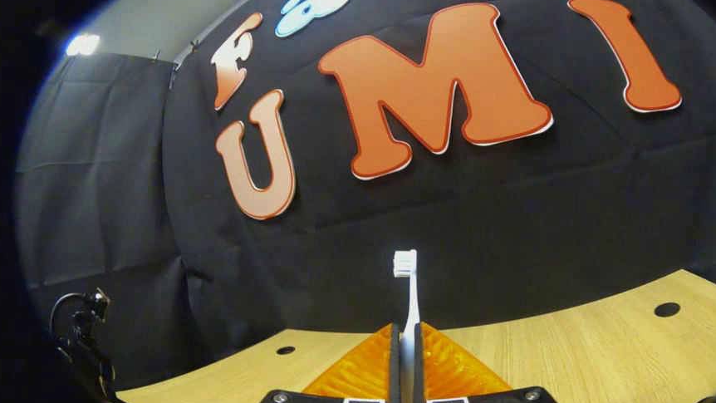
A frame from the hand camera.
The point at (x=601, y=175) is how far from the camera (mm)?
275 mm
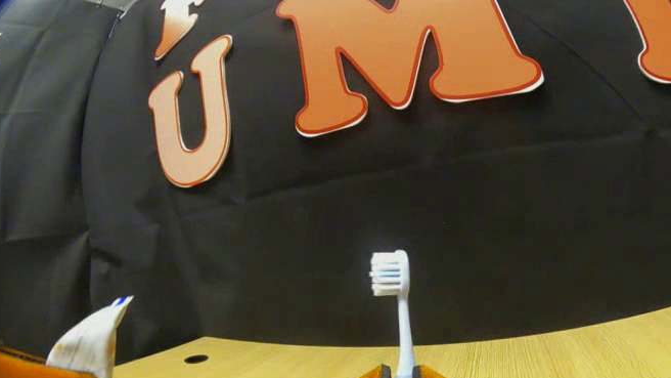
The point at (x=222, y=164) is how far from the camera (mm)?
558 mm
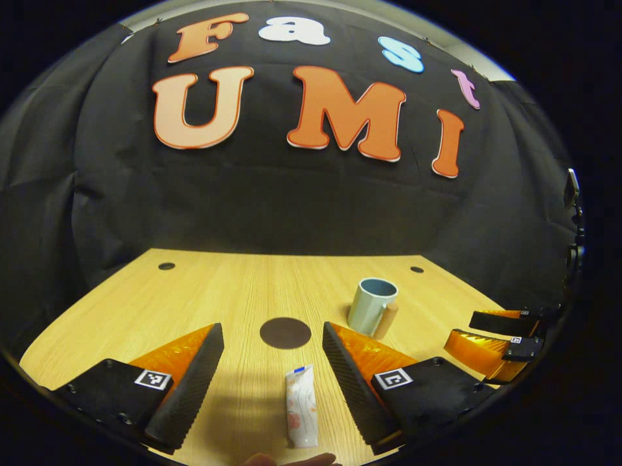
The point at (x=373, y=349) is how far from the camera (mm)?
104 mm
